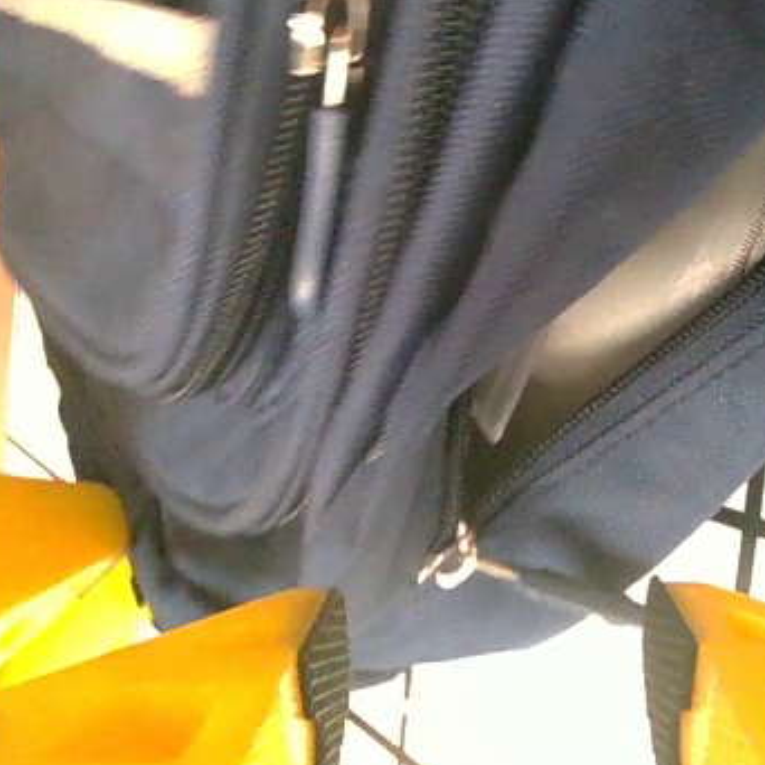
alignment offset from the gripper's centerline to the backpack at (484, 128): 0.0 inches left, 1.8 inches up
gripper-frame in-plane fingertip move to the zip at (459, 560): 0.2 inches left, 1.5 inches down
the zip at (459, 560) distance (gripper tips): 2.5 inches
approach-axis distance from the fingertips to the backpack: 1.1 inches
